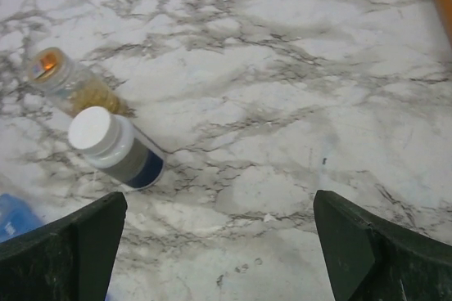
Am I right that the bottle located at <115, 147> is wider than 0.02 meters?

yep

Am I right that the white cap located at <95, 128> is wider than 0.07 meters?

nope

Need to know how long the bottle located at <115, 147> is before moving on. Give it in meters.

about 0.092 meters

What's the camera's distance to the bottle located at <115, 147> in meters?

about 0.258 meters

